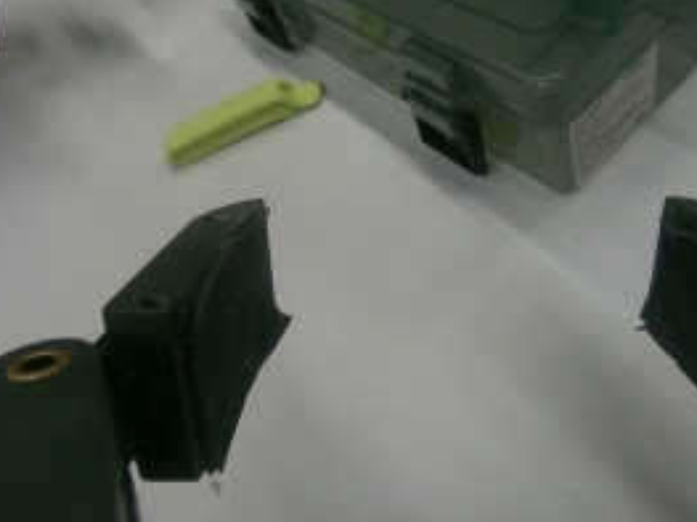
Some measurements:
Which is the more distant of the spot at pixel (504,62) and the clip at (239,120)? The clip at (239,120).
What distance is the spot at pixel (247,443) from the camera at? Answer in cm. 16.2 centimetres.
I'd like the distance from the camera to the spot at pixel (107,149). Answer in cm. 26.9 centimetres.
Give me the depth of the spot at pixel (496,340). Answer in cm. 14.6 centimetres.
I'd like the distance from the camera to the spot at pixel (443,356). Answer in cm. 15.0 centimetres.
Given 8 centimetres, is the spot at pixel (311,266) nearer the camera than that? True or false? False.
